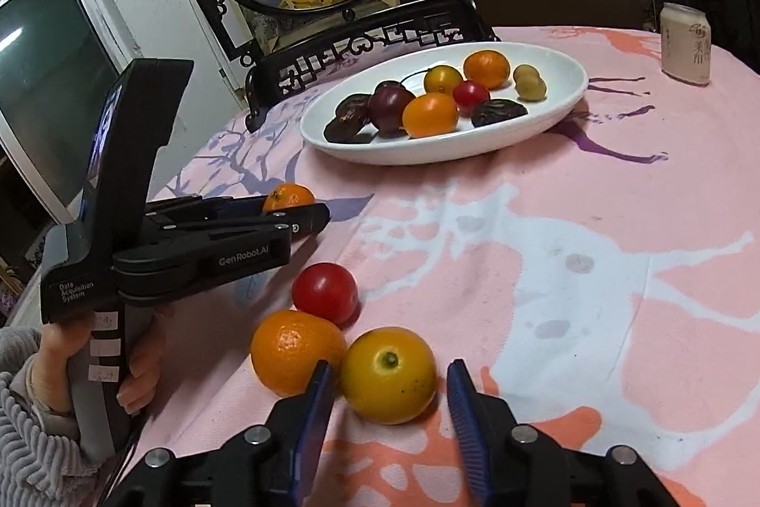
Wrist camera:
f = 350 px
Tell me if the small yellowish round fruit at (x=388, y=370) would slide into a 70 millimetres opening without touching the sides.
Yes

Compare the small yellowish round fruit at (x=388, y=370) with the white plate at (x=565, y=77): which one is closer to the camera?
Should be the small yellowish round fruit.

